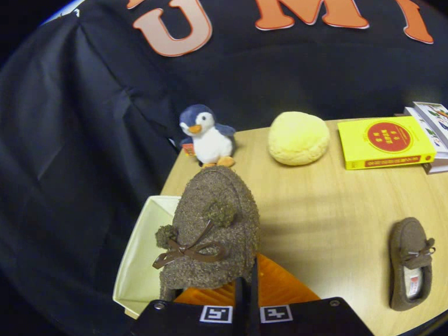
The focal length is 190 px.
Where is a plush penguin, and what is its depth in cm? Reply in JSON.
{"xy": [207, 134], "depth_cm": 52.4}
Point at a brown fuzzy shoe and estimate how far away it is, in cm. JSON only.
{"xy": [210, 231], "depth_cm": 12.3}
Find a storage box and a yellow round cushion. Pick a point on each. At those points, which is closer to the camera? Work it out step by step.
Storage box: pixel (139, 252), depth ≈ 30.4 cm
Yellow round cushion: pixel (298, 138), depth ≈ 43.5 cm
Depths: 30.4 < 43.5
Closer to the camera: storage box
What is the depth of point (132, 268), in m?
0.275
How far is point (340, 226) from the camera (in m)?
0.364
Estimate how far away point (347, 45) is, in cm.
37.2
